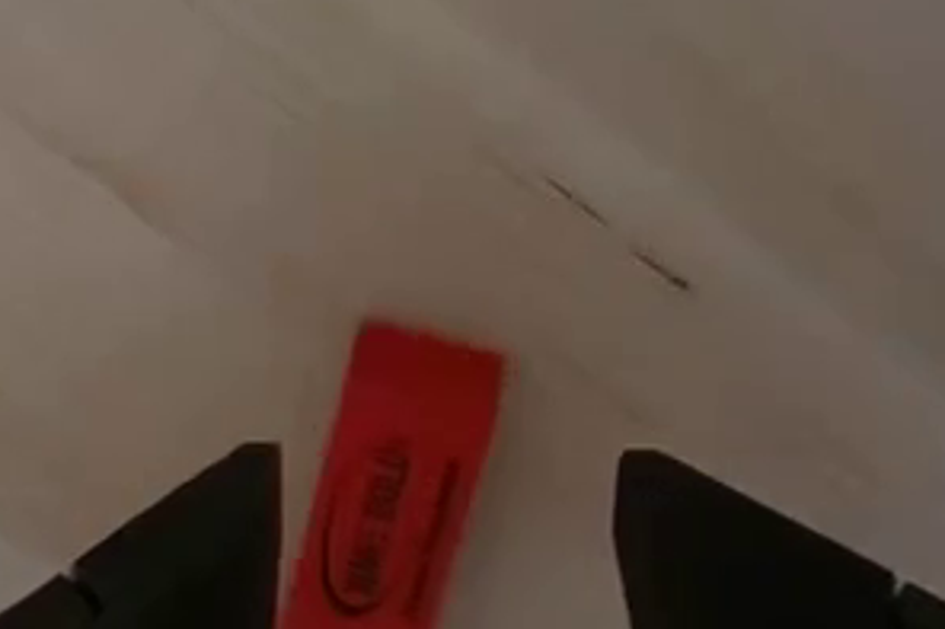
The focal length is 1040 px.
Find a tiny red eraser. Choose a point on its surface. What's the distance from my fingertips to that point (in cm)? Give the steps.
Where the fingertips would meet: pixel (469, 508), depth ≈ 11.0 cm
Tiny red eraser: pixel (407, 454), depth ≈ 13.8 cm
Ahead = object depth − fingertip depth = 13.8 − 11.0 = 2.8 cm
Right of the fingertips ≈ -0.6 cm
Down from the fingertips ≈ -0.2 cm
Straight-line distance = √(ahead² + right² + down²) = √(2.8² + (-0.6)² + (-0.2)²) = 2.9 cm
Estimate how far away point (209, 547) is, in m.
0.080
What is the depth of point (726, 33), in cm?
13.9
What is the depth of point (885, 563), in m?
0.145
